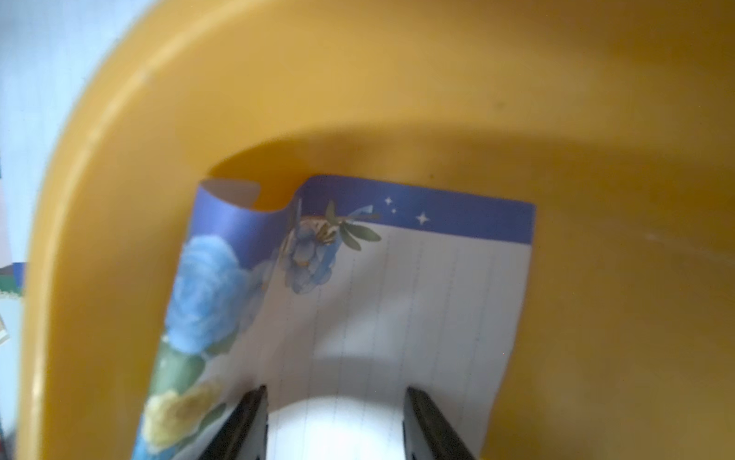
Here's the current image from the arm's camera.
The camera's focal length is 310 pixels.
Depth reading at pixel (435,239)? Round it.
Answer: 0.09 m.
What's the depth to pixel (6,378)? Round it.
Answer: 0.15 m.
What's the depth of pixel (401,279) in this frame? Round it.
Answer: 0.09 m.
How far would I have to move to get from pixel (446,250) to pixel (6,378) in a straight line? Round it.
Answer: 0.23 m.
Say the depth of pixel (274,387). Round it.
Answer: 0.10 m.
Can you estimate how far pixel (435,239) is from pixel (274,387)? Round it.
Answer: 0.07 m.
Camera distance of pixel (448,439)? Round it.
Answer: 0.08 m.
